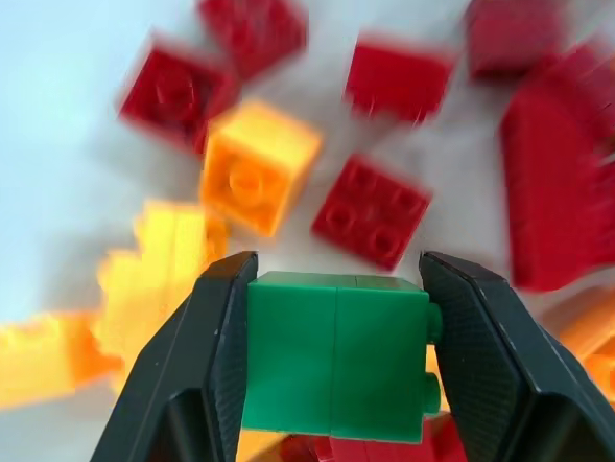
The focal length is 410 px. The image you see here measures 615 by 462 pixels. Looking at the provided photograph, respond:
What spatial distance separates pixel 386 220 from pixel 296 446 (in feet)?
0.264

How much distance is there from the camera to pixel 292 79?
0.160 metres

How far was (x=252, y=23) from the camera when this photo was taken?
155 millimetres

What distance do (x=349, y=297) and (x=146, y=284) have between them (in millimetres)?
71

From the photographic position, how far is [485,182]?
0.483 ft

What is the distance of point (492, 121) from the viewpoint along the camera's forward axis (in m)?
0.151

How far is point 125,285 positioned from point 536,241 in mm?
131

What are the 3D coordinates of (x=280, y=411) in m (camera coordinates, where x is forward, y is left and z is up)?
(0.091, 0.006, -0.040)

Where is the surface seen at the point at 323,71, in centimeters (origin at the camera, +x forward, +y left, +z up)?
(15.9, -0.6, 6.1)

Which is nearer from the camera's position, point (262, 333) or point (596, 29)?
point (262, 333)

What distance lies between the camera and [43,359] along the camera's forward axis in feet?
0.411

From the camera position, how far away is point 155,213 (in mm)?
134

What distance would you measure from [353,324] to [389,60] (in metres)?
0.091

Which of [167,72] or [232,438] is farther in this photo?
[167,72]

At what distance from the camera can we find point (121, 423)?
0.194 feet

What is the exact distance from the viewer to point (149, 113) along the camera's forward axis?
0.495 ft

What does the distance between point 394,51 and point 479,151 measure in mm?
47

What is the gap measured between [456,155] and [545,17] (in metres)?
0.058

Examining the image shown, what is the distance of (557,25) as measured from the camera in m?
0.146

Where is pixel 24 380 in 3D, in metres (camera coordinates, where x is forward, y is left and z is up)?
(0.125, 0.087, -0.046)

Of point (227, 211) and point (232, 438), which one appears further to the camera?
point (227, 211)
